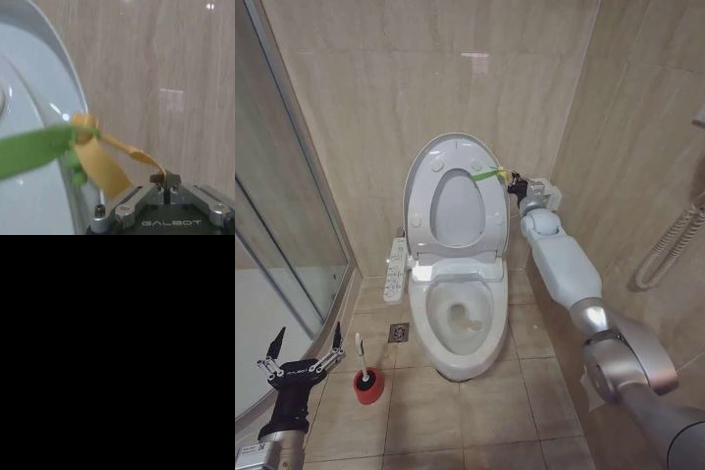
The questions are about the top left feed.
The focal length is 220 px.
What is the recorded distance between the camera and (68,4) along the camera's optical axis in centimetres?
46.8

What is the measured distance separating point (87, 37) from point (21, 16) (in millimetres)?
223

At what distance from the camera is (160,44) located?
0.42 meters

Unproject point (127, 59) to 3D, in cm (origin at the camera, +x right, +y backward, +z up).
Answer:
(2.1, -43.6, 8.8)

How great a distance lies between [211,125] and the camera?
0.39 m

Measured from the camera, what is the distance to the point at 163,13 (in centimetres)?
42.3

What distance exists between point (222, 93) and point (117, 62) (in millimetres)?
212

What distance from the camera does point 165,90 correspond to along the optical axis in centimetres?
41.6

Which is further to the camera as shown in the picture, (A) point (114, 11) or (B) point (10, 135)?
(A) point (114, 11)

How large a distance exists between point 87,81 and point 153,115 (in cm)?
14.3

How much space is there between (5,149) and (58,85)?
59 millimetres

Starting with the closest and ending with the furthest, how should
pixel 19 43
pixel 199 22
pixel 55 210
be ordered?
1. pixel 55 210
2. pixel 19 43
3. pixel 199 22

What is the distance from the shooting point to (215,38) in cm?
39.8

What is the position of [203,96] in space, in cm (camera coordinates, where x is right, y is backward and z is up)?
(16.6, -39.9, 3.1)

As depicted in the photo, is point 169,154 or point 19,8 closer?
point 19,8

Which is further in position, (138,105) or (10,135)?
(138,105)

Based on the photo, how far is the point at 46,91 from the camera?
0.673 ft

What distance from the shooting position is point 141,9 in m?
0.43

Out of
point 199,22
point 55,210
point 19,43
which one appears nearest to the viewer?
point 55,210

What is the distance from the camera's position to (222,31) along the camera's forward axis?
0.40 meters

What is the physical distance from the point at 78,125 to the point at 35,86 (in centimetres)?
6.9

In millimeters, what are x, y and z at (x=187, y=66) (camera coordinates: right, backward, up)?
(137, -408, 75)

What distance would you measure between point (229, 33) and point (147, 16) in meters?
0.16
